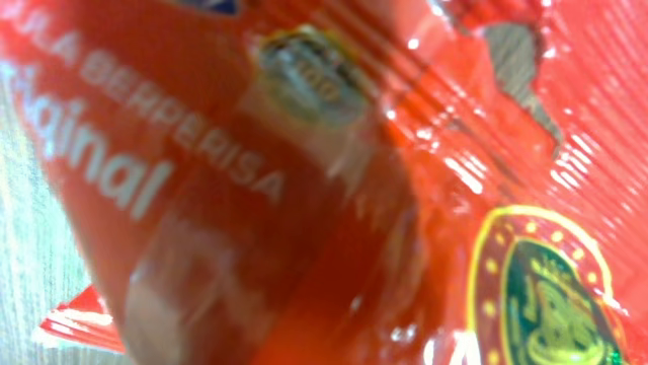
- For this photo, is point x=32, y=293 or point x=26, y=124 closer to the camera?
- Point x=26, y=124.
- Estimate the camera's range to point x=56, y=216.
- Around 0.111 meters.
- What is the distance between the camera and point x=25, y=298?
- Around 0.139 meters.
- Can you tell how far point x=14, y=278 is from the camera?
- Around 0.132 meters.
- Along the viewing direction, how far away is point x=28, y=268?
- Around 0.128 meters.
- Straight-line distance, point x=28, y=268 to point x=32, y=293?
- Around 0.016 meters.
